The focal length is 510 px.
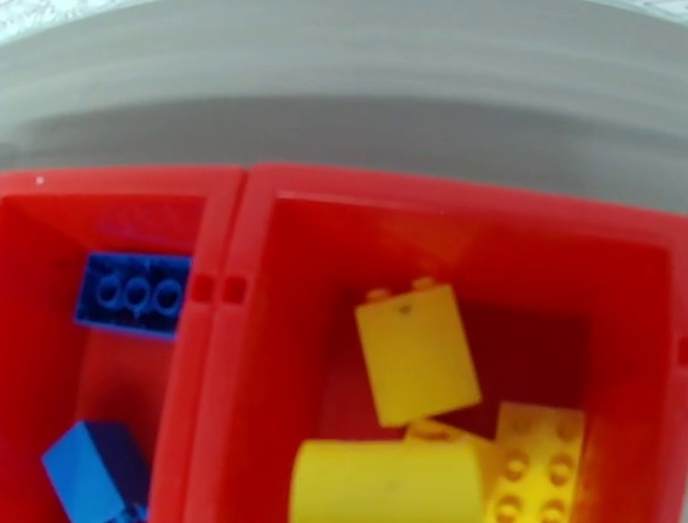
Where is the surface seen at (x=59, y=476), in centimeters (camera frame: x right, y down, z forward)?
(-11.8, 8.2, 16.5)

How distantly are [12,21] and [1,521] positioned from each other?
1.406 ft

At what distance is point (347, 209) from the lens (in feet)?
0.414

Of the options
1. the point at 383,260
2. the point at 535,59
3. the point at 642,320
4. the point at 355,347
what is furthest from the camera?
the point at 535,59

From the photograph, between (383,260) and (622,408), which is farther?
(383,260)

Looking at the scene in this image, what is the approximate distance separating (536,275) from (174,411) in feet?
0.353

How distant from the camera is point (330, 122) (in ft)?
0.742

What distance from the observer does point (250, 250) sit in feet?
0.404

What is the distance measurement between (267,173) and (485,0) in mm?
183

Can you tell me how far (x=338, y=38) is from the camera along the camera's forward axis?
244mm

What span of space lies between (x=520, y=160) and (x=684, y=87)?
105mm

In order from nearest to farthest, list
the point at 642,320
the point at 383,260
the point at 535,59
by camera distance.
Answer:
the point at 642,320 < the point at 383,260 < the point at 535,59

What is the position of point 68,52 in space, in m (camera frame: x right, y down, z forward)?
(-0.207, -0.157, 0.303)

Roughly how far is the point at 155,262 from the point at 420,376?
115 mm

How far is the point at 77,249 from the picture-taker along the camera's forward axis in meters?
0.203

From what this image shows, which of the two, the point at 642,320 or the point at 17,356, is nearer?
the point at 642,320

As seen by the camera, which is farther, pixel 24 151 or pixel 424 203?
pixel 24 151

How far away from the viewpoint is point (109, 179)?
0.476 feet

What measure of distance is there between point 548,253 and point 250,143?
0.154 metres

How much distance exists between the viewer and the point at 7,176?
6.27 inches

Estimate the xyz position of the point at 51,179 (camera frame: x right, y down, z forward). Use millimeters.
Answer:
(-103, -31, 152)

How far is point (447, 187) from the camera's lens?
0.394 feet

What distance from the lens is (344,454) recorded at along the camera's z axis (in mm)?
76
